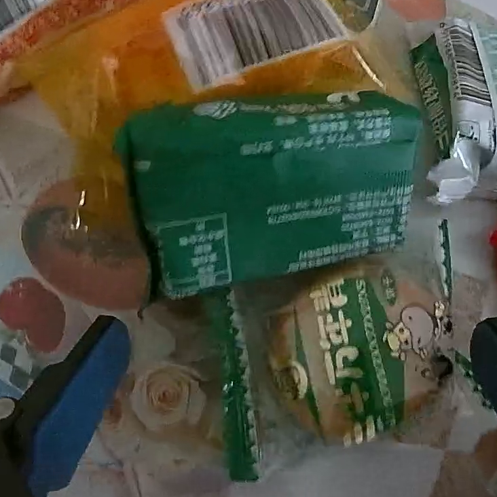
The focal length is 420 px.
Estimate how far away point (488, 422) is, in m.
0.122
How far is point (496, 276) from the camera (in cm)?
13.6
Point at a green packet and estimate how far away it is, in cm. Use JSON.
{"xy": [255, 187], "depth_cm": 9.2}
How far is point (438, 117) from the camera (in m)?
0.132
